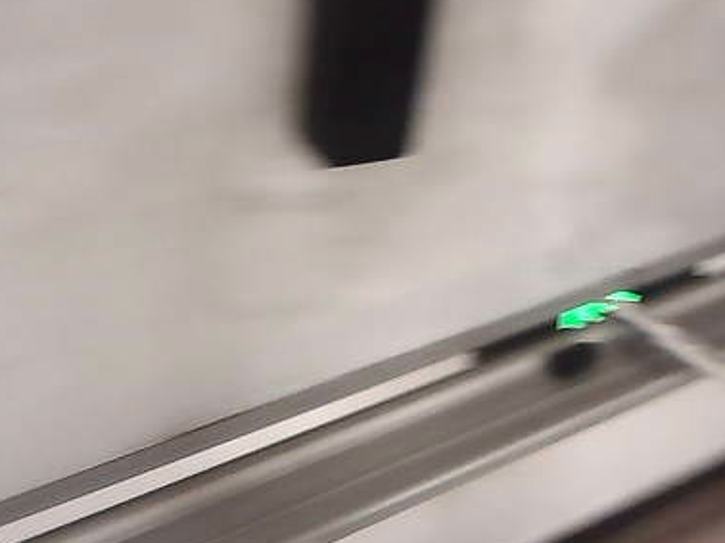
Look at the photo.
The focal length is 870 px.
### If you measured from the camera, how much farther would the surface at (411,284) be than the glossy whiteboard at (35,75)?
about 17.0 centimeters

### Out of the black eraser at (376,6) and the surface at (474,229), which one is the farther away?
the surface at (474,229)

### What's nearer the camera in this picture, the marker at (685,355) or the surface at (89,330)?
the surface at (89,330)

